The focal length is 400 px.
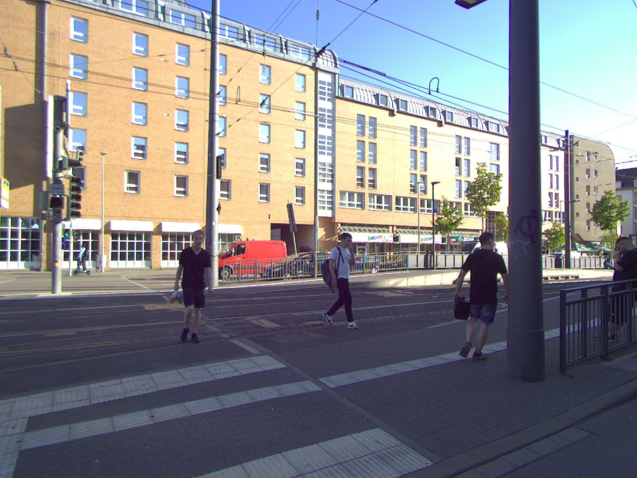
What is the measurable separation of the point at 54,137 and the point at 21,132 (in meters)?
2.01

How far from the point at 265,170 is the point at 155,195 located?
1040 cm

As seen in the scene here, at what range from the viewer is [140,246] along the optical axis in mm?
38177

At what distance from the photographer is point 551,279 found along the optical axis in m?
19.6

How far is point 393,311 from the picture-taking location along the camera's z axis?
910cm

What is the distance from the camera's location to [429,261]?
2209cm

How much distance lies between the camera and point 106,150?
31345 mm

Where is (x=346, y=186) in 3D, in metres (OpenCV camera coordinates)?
(3.04, -5.44, 43.10)

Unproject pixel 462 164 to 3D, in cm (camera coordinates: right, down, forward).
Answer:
(1887, -936, 5282)

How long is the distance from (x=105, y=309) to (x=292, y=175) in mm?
31661

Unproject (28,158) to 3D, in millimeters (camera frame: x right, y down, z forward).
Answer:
(-21261, -5658, 28837)

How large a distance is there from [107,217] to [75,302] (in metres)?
23.7

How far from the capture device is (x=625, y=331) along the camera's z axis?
18.6 feet

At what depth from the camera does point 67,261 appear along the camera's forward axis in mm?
30050

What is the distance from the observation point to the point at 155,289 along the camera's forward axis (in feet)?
43.6

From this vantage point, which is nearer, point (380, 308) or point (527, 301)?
point (527, 301)

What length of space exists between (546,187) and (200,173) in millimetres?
52993

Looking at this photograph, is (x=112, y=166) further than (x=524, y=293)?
Yes

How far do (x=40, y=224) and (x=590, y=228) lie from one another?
76.0 metres

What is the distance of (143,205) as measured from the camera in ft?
107

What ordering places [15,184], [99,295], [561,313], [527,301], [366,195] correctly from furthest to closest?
[366,195] → [15,184] → [99,295] → [561,313] → [527,301]

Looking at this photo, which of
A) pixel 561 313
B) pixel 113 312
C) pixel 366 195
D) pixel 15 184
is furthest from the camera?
pixel 366 195

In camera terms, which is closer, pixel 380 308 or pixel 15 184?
pixel 380 308
